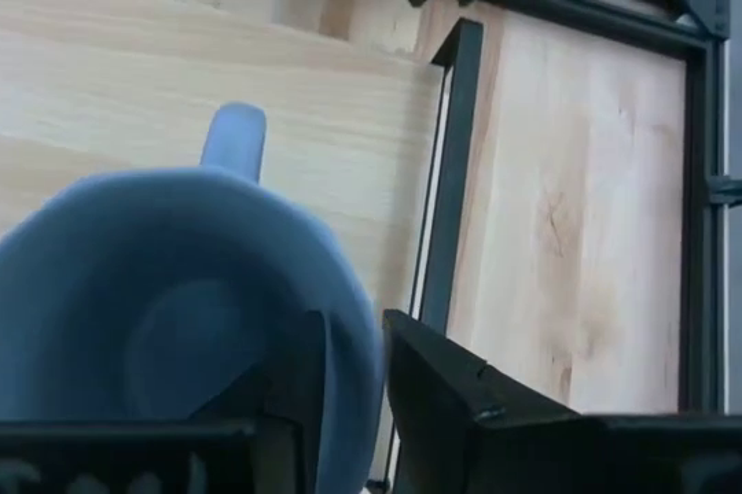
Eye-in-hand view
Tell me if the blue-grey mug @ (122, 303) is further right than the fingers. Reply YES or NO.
NO

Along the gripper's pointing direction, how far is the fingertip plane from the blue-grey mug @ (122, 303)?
2.2 cm forward.

